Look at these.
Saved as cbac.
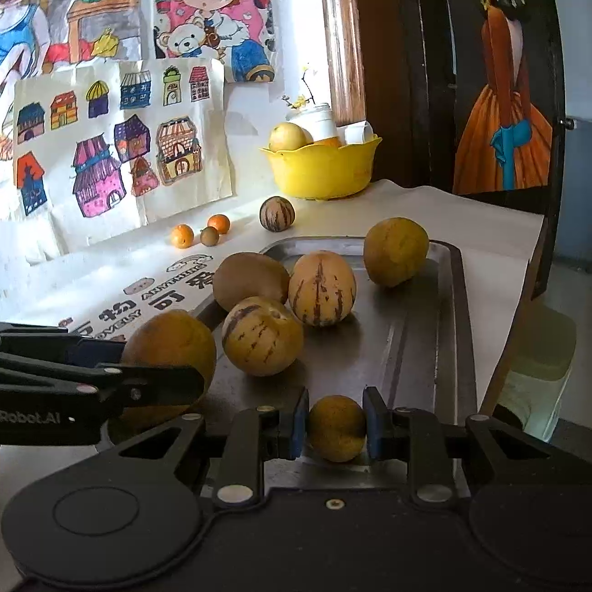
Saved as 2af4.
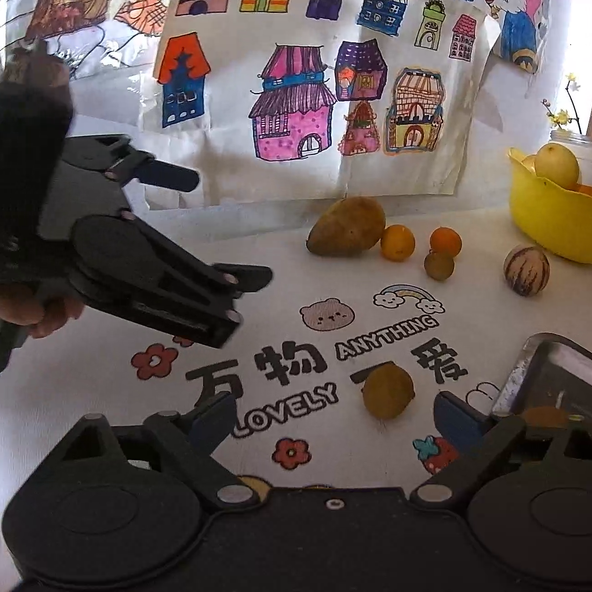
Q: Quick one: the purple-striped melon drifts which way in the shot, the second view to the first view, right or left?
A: Left
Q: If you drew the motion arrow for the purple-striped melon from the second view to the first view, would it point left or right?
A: Left
